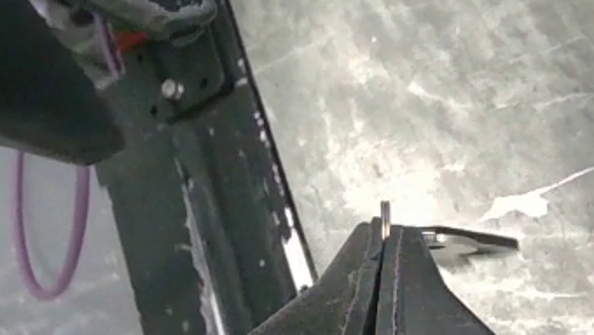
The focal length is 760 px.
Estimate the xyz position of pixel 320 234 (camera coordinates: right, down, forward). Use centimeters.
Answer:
(1.5, 3.8, 43.8)

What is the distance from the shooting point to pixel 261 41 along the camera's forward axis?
483 mm

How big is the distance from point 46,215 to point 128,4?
17.37 inches

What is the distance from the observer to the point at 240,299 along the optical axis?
1.493 ft

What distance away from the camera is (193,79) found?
49.3cm

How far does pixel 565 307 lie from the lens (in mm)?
360

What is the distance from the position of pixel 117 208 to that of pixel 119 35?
0.116 m

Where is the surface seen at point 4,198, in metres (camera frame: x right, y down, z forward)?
(-0.200, 0.021, 0.567)

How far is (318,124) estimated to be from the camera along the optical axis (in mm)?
451

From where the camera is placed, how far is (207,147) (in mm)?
486

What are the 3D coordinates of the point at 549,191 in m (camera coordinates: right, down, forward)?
(0.129, 0.012, 0.374)

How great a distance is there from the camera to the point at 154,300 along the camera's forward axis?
48.3cm

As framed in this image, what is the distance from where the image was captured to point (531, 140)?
0.383 metres

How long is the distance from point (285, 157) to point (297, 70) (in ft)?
0.177

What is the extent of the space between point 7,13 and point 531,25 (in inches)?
11.51

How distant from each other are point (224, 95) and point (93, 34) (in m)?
0.113

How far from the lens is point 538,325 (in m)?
0.365
